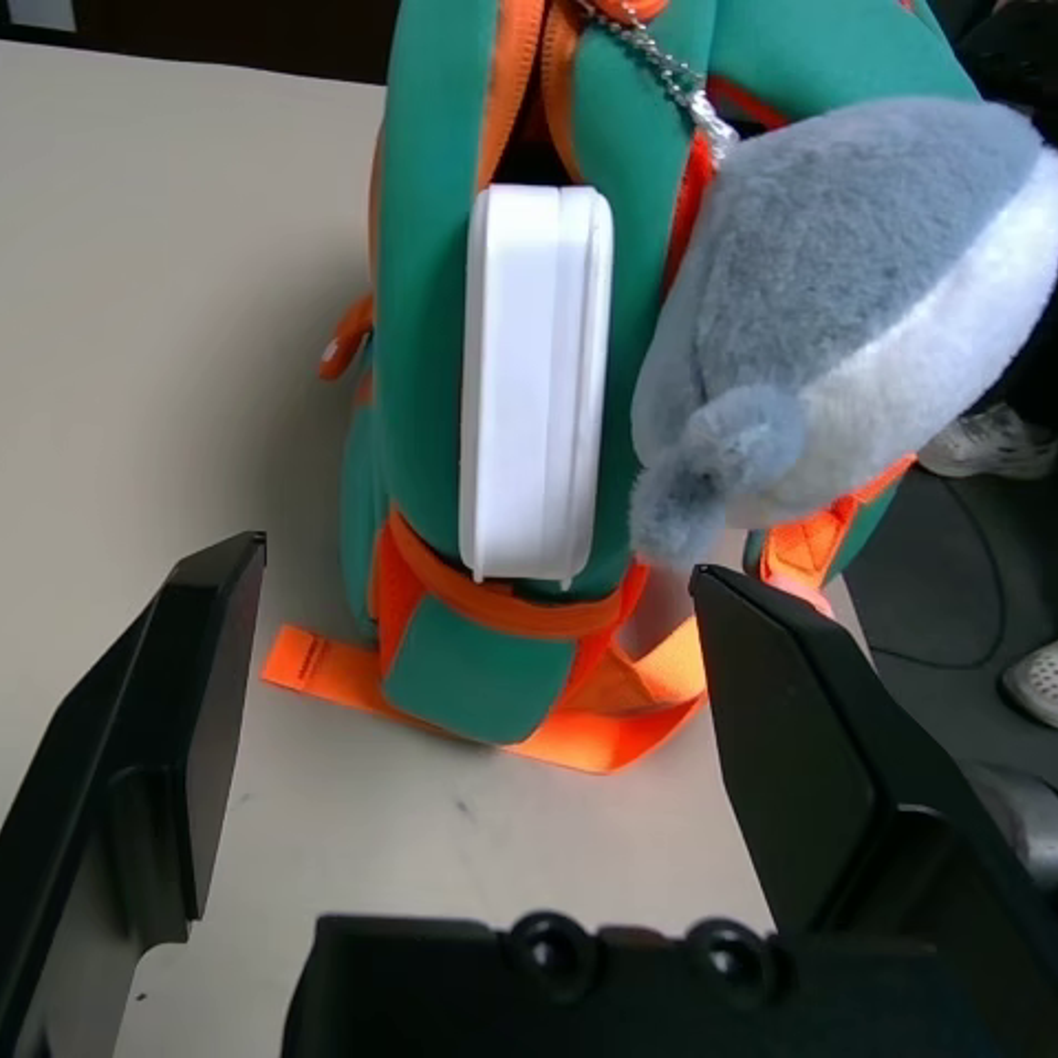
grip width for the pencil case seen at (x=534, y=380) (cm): 2.9
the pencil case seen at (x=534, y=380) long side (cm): 8.5
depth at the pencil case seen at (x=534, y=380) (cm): 18.3
